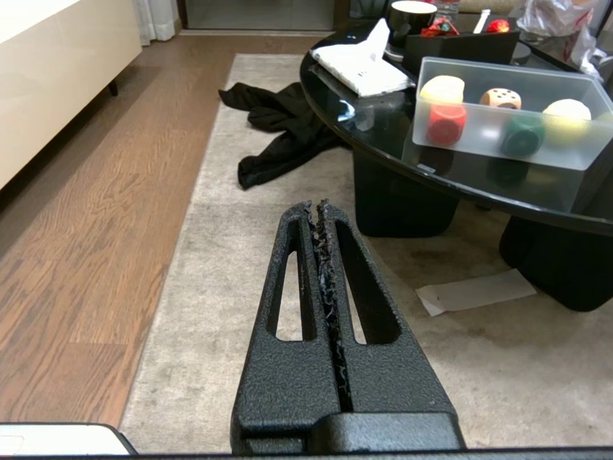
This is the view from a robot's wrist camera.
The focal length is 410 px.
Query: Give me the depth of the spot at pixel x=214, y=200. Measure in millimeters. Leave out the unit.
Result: 1204
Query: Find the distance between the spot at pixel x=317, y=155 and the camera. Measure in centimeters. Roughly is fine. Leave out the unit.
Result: 141
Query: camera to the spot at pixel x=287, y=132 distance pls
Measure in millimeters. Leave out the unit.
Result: 1387
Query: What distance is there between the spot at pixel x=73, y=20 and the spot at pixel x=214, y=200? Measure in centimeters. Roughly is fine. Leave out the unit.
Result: 76
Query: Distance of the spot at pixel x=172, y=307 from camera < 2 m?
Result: yes
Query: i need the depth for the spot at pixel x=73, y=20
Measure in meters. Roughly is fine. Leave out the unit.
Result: 1.28
